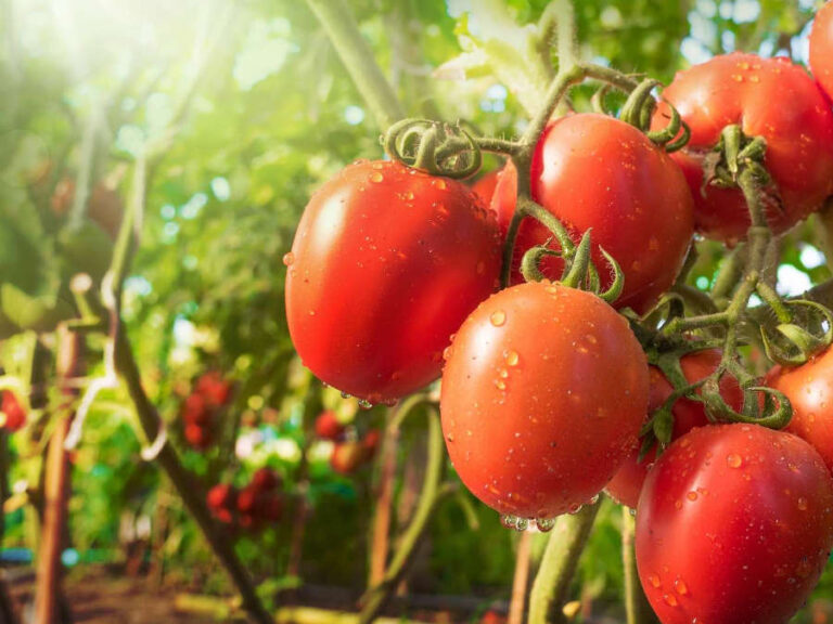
Input: I'd like the distance from the camera to the tomato near column 385, row 276. Measure in cm.
Output: 29.8 centimeters
Input: whats closer to the camera the cluster of tomatoes near column 248, row 501 or point column 648, row 255
Output: point column 648, row 255
Input: how far is the cluster of tomatoes near column 248, row 501 from the tomato near column 385, row 276 in real life
Measure in cm.
Output: 115.4 centimeters
Input: Depth estimate for point column 765, row 106, please. Measure in cm.
Output: 34.8 centimeters
Input: Does point column 677, row 27 lie beyond 43 centimeters of the camera? Reply YES or NO.
Output: YES
Input: How far is point column 43, row 514 from me, looking through this camera in cm?
Output: 62.2 centimeters
